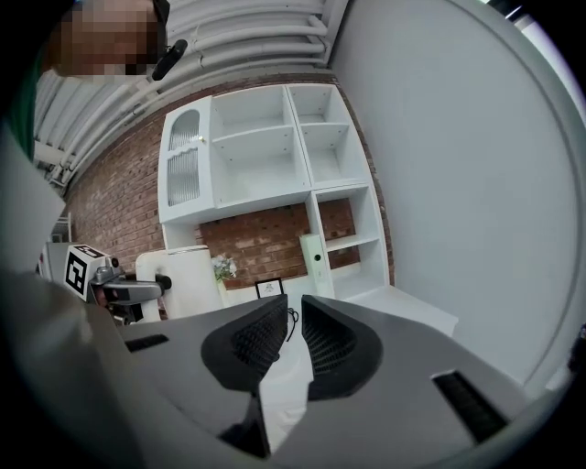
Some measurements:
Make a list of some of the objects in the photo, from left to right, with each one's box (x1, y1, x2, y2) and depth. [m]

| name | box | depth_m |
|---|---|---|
| white cabinet | [158, 84, 389, 299] | 0.684 |
| white flower plant | [212, 255, 237, 282] | 0.611 |
| white box | [299, 234, 333, 298] | 0.537 |

